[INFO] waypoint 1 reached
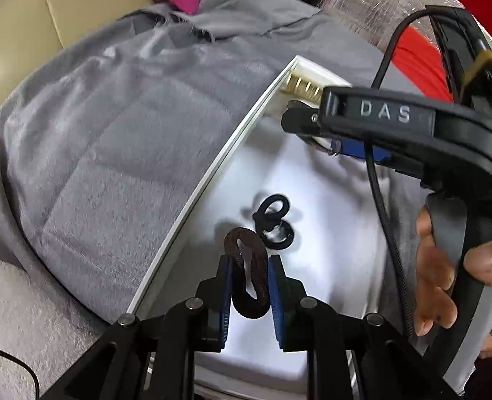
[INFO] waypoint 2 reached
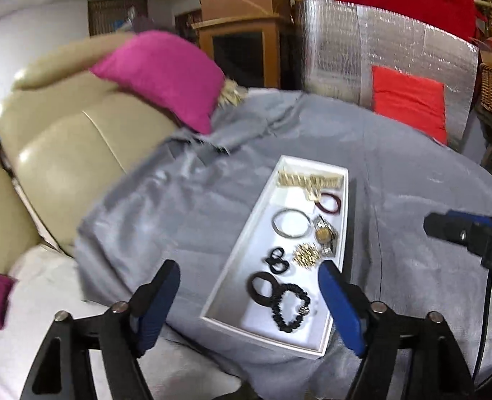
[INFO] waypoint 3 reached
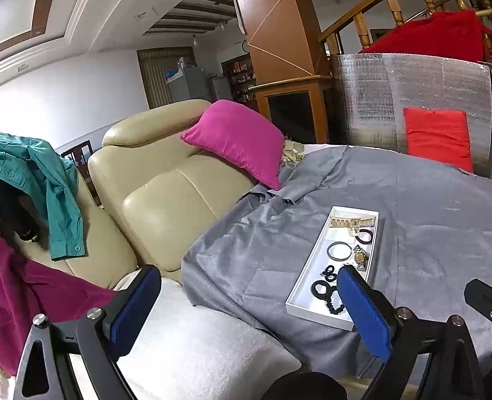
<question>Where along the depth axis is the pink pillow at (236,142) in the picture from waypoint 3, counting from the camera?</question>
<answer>76.7 cm</answer>
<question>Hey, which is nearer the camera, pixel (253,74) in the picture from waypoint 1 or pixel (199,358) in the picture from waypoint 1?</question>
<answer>pixel (199,358) in the picture from waypoint 1</answer>
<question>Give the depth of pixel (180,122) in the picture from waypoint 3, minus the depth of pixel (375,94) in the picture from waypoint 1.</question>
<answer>75.3 cm</answer>
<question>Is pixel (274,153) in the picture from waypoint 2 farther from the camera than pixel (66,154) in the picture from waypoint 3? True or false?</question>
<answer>false</answer>
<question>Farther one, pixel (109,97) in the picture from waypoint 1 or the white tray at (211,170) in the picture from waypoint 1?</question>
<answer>pixel (109,97) in the picture from waypoint 1</answer>
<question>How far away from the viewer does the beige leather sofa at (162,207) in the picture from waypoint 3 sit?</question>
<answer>66.8 cm</answer>
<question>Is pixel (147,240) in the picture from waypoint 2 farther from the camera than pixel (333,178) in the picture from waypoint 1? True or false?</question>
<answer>true</answer>
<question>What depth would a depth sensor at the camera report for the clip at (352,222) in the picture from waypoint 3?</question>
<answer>53.6 cm</answer>
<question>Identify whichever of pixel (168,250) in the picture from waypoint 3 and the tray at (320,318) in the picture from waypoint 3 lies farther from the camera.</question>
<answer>pixel (168,250) in the picture from waypoint 3</answer>
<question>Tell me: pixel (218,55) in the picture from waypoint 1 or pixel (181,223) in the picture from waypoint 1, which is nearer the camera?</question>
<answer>pixel (181,223) in the picture from waypoint 1</answer>
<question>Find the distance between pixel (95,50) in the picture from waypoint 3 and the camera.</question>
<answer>266.0 cm</answer>
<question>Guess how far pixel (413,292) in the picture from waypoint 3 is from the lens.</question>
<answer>32.8 cm</answer>
